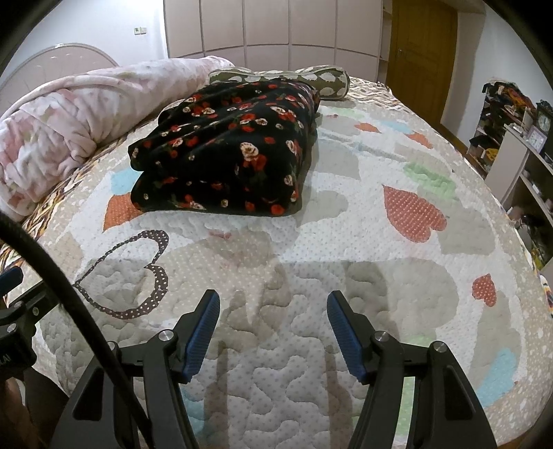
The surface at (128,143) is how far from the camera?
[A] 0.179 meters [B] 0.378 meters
[B]
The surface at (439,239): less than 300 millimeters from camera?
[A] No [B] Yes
[B]
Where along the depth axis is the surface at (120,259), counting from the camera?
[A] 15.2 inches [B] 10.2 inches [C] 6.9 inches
[C]
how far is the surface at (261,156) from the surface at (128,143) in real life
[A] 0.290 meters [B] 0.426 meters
[B]
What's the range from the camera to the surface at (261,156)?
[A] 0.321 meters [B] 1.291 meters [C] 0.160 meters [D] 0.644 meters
[C]
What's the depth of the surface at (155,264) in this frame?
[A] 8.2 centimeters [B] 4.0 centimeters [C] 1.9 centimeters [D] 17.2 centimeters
[D]
